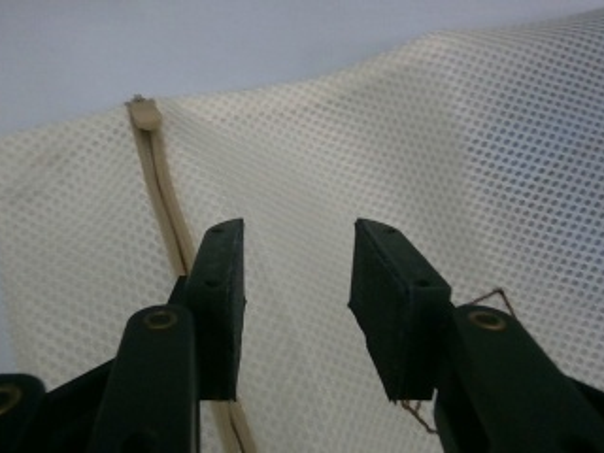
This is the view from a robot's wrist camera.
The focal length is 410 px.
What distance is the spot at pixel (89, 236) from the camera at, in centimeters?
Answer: 16.0 centimeters
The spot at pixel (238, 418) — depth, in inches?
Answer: 6.0 inches
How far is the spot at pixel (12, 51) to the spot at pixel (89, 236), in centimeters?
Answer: 9.6 centimeters
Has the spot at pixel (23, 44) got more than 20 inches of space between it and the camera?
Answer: no
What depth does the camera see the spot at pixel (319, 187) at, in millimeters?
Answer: 189 millimeters
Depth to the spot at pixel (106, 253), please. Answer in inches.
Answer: 6.2 inches
